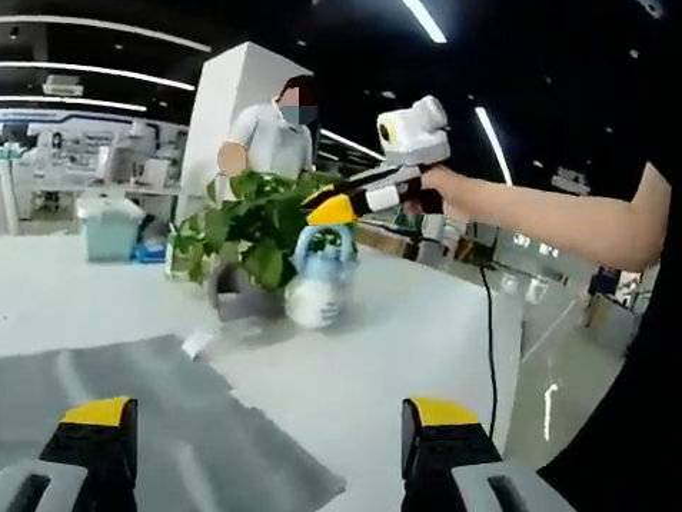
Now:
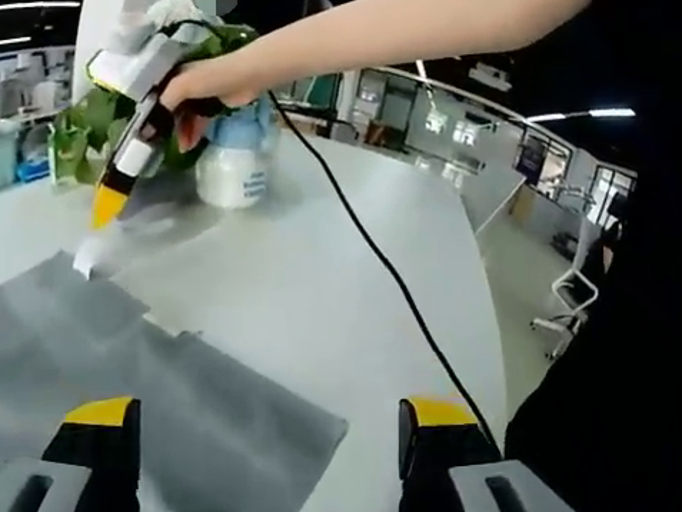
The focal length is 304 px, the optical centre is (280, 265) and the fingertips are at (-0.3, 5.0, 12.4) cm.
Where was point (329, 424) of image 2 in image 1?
[331, 481]
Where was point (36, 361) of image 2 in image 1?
[147, 400]
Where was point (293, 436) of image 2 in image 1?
[303, 484]
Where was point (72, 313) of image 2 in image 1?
[178, 378]
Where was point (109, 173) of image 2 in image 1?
[218, 280]
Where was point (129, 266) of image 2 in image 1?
[226, 358]
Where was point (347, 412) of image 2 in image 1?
[347, 477]
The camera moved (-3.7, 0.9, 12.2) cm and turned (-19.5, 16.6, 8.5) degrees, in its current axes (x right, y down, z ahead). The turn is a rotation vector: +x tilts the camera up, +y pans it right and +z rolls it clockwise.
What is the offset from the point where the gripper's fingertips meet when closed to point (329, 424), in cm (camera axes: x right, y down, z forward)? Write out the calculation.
In image 1: (331, 481)
Lens distortion: too large to triangulate
Depth by eye ≈ 18.3 cm
Right of the camera ≈ 3.3 cm
Down from the camera ≈ 10.7 cm
From the fingertips = (right, down, depth) − fingertips = (3.3, 10.7, 18.3) − (-0.3, 5.0, 12.4) = (3.6, 5.7, 5.9) cm
Is that point where the fingertips would close? no
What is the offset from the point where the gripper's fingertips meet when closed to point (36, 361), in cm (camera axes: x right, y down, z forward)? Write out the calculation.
In image 1: (147, 400)
Lens distortion: too large to triangulate
Depth by eye ≈ 16.8 cm
Right of the camera ≈ -18.7 cm
Down from the camera ≈ 7.4 cm
From the fingertips = (right, down, depth) − fingertips = (-18.7, 7.4, 16.8) − (-0.3, 5.0, 12.4) = (-18.4, 2.4, 4.4) cm
Is that point where the fingertips would close? no
